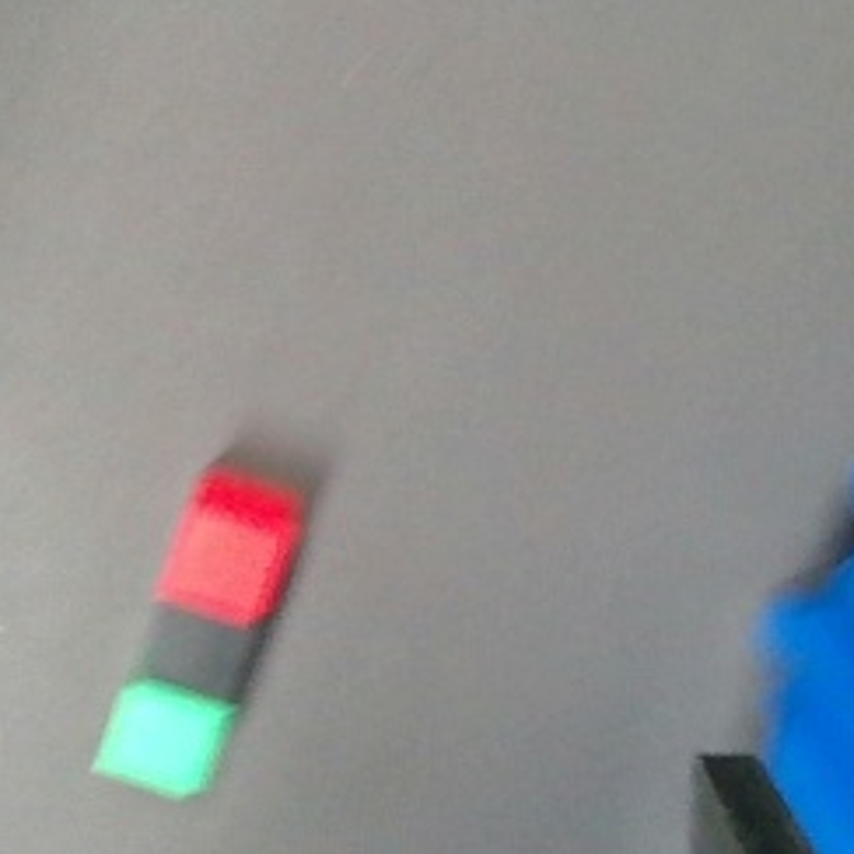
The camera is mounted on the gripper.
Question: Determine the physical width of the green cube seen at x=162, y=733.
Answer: 4.2 cm, roughly.

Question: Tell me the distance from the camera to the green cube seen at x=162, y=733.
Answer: Looks like 49.0 cm.

